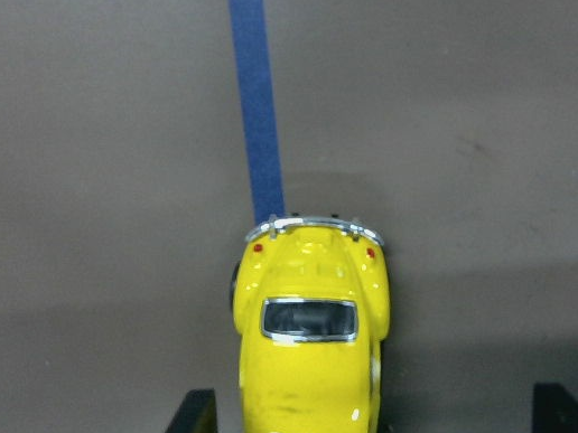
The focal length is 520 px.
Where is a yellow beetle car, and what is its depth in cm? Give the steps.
Location: (309, 283)
Edges: (241, 347), (380, 347)
Apparent span = 380 − 241 = 139 px
True span ≈ 3.9 cm
Depth = focal length × true span / apparent span = 520 × 3.9 / 139 = 14.6 cm
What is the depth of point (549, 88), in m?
0.16
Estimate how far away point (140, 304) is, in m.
0.18
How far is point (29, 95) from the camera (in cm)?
16.0
